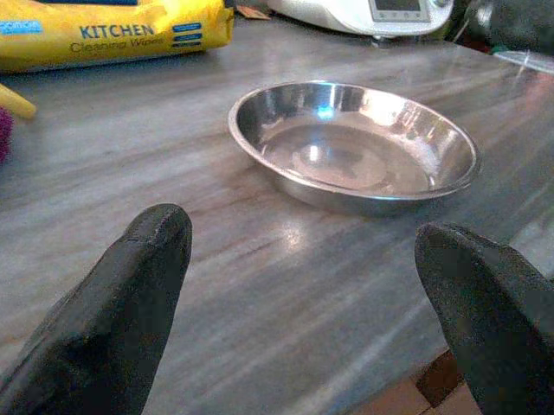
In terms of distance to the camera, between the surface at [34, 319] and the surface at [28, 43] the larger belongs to the surface at [28, 43].
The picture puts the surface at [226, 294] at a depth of 14 cm.
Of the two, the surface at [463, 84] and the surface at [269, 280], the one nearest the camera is the surface at [269, 280].
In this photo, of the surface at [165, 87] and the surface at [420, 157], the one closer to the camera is the surface at [420, 157].
